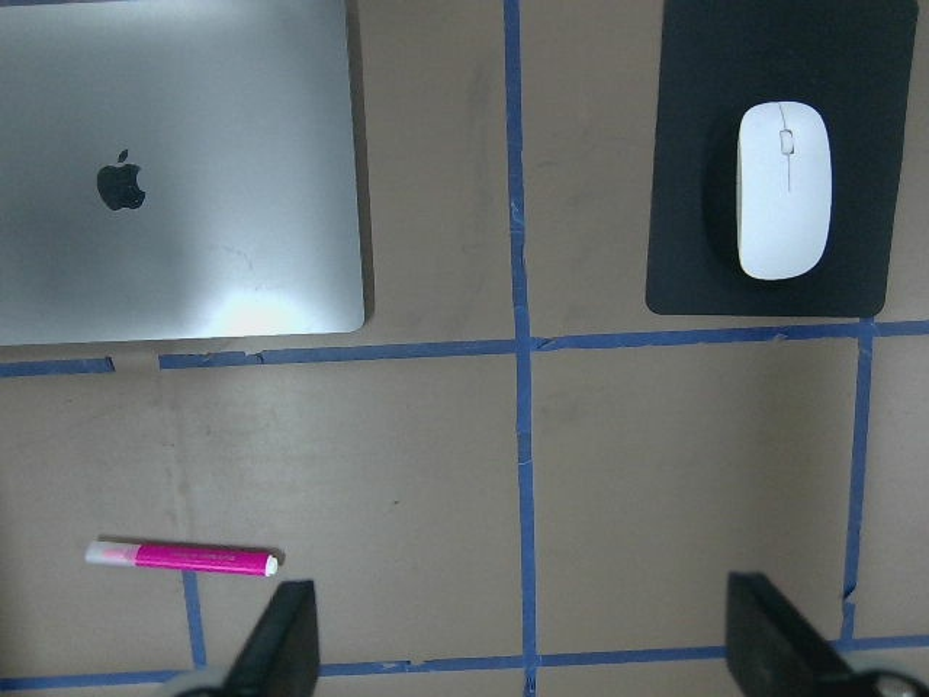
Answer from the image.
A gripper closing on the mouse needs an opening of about six centimetres.
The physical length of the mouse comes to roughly eleven centimetres.
